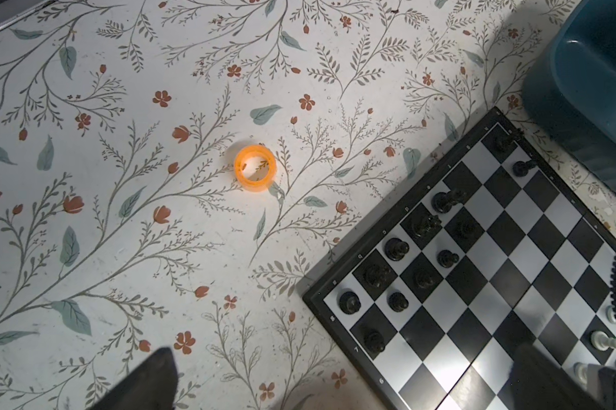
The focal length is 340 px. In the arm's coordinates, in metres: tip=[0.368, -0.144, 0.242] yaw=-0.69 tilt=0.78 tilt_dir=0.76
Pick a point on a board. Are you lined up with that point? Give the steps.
Board: at (516, 277)
Spot straight below the gripper: (310, 312)
Gap right in the picture ≈ 0.199 m
Gap up in the picture ≈ 0.026 m
Picture right, in the arm's axes = (cos(yaw), sin(yaw)) = (cos(-0.69), sin(-0.69)) = (0.771, -0.637)
Picture up, in the arm's axes = (-sin(yaw), cos(yaw)) = (0.637, 0.771)
Move = gap right × picture right + gap up × picture up = 0.199 × (0.771, -0.637) + 0.026 × (0.637, 0.771) = (0.170, -0.107) m
New position = tip + move = (0.368, -0.144) + (0.170, -0.107) = (0.538, -0.251) m
Distance to move = √(0.170² + (-0.107)²) = 0.201 m
Lined up (within 0.02 m)? 0.201 ≥ 0.02, so no
